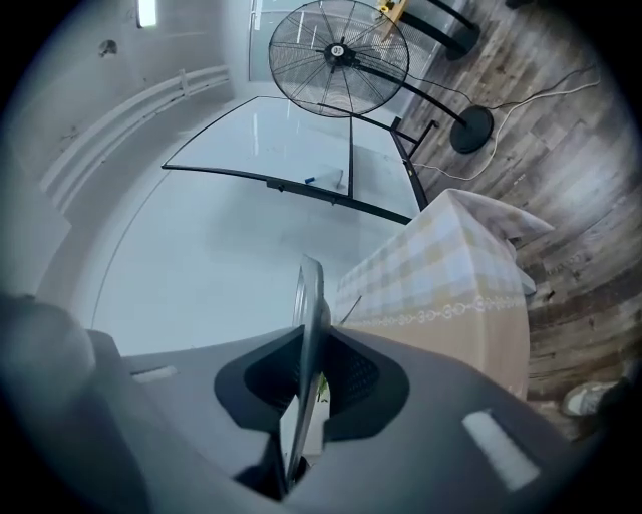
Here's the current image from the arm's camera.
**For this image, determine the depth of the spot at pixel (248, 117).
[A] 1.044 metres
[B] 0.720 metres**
[B]

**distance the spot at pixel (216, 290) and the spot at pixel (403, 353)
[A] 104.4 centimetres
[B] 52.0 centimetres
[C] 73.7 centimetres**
[C]

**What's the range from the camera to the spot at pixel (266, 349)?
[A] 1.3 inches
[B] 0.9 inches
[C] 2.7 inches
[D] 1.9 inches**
[C]

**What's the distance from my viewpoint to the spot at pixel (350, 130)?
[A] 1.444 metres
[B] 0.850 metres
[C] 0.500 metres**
[B]

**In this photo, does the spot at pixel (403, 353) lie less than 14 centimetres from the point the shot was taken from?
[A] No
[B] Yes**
[B]

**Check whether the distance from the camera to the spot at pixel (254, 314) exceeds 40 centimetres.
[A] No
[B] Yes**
[B]

